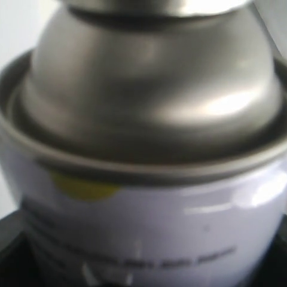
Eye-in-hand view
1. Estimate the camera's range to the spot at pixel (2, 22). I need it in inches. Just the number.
7.8
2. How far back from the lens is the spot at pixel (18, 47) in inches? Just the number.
8.3
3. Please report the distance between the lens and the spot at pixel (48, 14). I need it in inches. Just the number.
9.0
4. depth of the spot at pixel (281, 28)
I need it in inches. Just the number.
24.0
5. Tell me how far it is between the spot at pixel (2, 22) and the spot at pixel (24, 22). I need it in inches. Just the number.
0.7
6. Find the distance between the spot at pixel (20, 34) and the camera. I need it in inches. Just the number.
8.3
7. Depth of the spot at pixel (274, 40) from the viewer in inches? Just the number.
24.7
